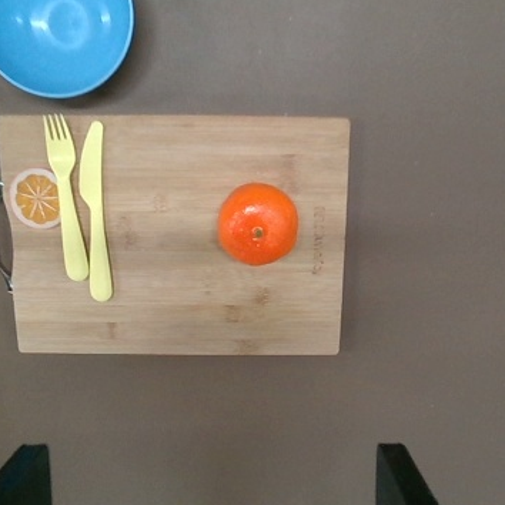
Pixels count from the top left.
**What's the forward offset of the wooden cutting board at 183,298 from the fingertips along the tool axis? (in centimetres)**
38.9

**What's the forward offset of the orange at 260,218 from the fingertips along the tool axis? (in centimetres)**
32.1

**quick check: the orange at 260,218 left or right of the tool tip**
right

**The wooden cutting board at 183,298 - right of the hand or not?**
no

